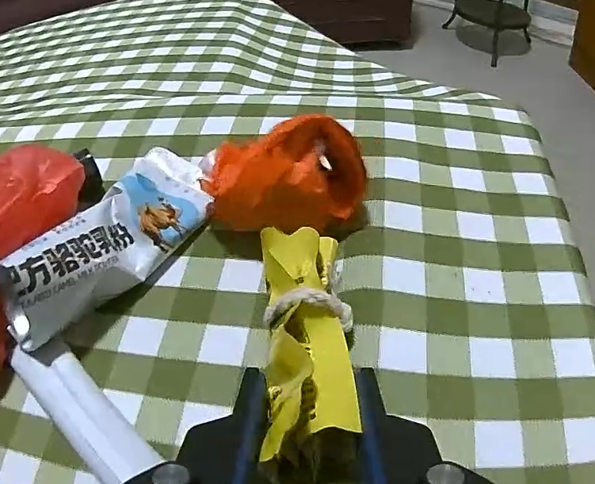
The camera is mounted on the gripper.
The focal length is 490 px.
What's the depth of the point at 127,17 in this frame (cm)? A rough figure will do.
43 cm.
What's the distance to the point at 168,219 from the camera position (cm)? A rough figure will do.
18 cm.
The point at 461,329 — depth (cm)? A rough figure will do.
15 cm.
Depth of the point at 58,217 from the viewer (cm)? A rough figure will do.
15 cm.
